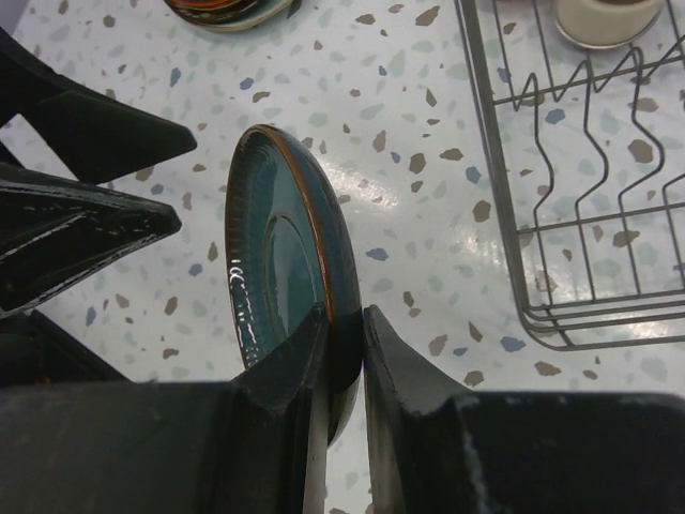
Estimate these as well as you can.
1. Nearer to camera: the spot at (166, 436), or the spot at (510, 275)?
the spot at (166, 436)
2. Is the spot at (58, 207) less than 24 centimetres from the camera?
yes
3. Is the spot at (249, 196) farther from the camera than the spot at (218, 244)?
no
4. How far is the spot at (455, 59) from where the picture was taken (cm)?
37.4 centimetres
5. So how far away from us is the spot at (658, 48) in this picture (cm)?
33.3 centimetres
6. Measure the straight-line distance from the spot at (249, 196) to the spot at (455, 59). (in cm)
26.2 centimetres
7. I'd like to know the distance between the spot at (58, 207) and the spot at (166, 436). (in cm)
17.1 centimetres
